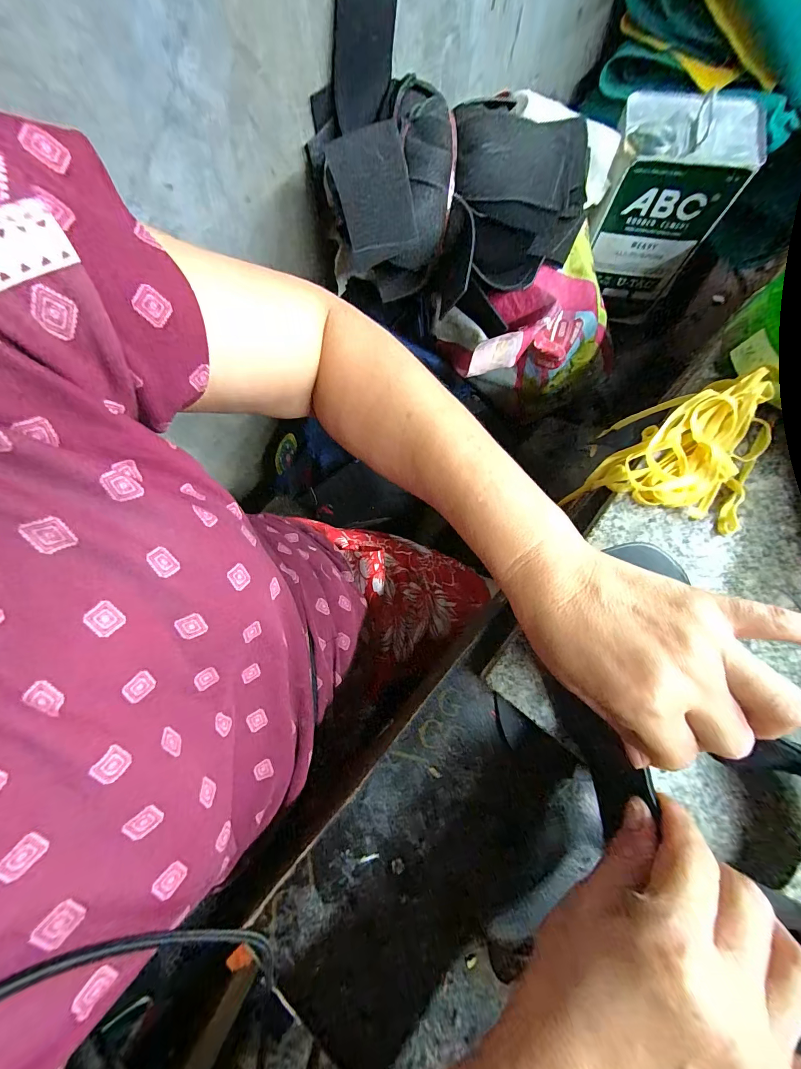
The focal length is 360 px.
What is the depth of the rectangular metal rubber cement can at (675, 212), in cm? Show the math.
Edge pixels: (710, 92), (635, 320)
True size ~ 34.0 cm
Size in the image = sqrt((710 - 635)**2 + (320 - 92)**2) = 240 px
Depth = focal length * true size / size in the image = 360 * 34.0 / 240 = 51.0 cm
